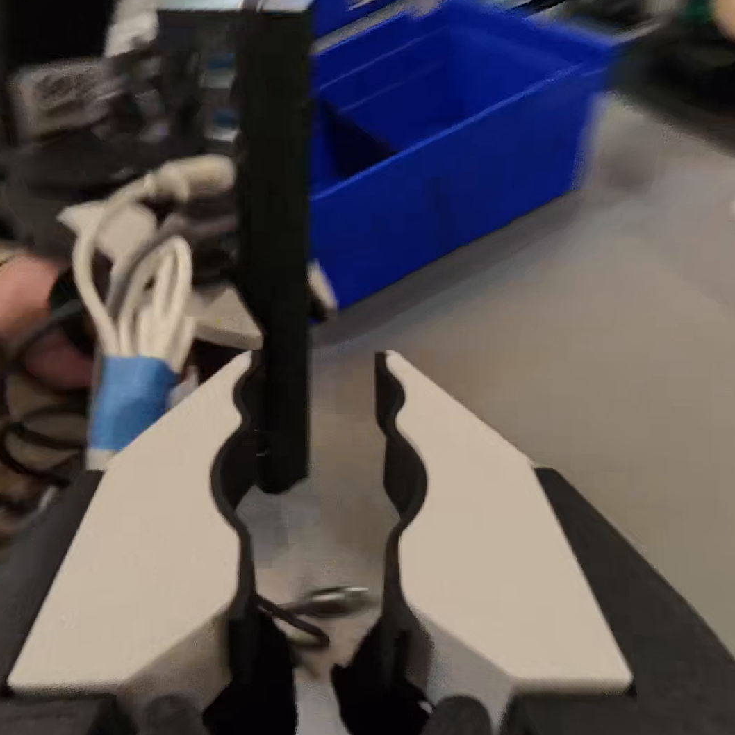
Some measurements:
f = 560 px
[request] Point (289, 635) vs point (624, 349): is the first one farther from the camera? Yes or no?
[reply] No.
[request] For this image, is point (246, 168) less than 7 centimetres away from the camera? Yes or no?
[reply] No.
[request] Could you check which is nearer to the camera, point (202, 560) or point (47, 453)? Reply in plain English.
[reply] Point (202, 560) is closer.
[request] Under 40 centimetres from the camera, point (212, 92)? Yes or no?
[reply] Yes.
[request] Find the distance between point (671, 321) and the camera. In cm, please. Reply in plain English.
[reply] It's about 36.6 centimetres away.
